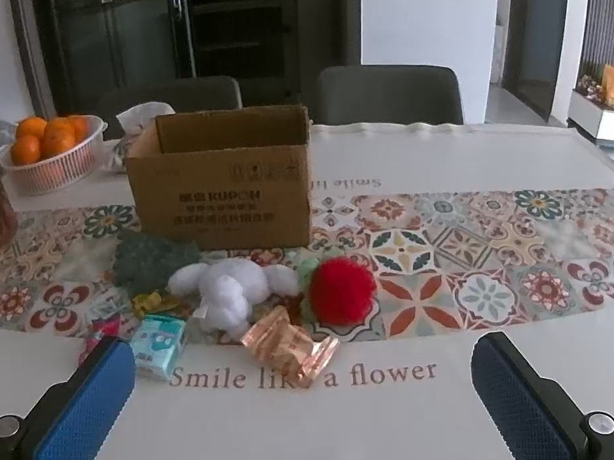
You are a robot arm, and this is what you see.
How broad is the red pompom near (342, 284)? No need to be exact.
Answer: 3in
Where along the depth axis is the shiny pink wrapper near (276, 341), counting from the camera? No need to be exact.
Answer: 15in
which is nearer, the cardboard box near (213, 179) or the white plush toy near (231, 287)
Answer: The white plush toy
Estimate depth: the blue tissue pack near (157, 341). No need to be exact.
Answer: 16in
